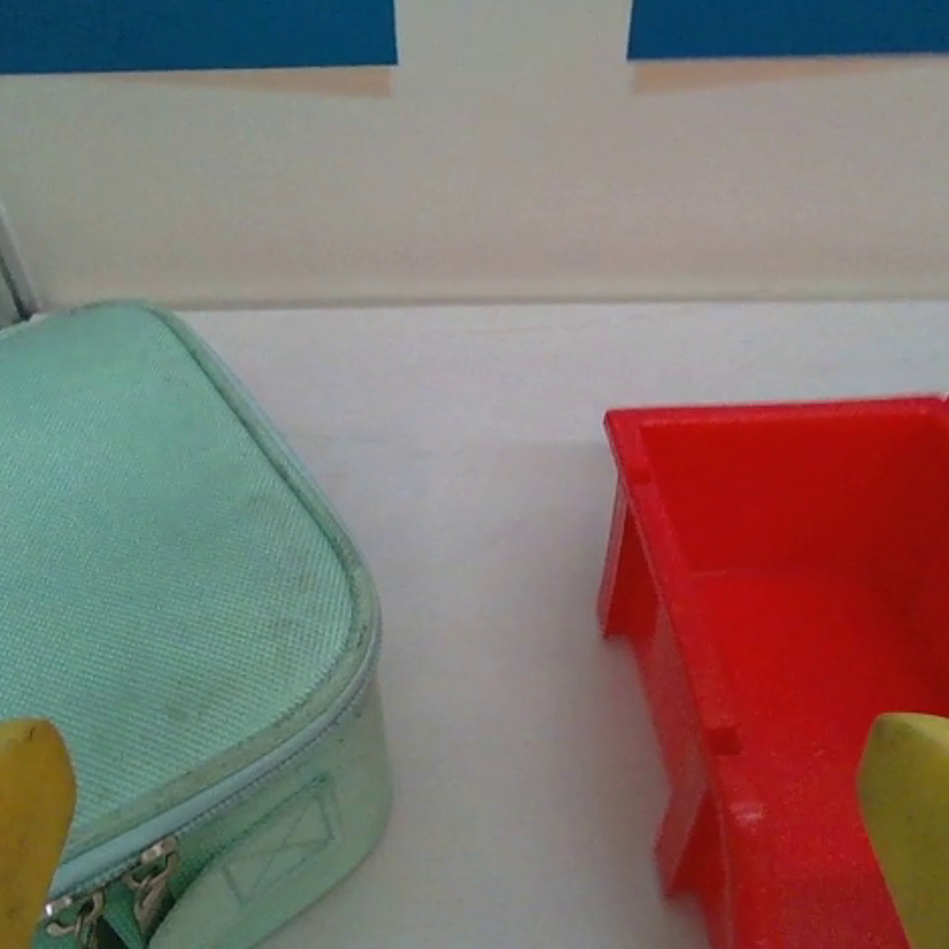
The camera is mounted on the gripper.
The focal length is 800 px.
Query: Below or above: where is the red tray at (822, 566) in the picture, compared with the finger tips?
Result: above
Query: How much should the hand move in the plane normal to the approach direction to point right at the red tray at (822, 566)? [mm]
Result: right: 145 mm, then down: 100 mm
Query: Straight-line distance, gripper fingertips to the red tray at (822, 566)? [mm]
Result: 263 mm
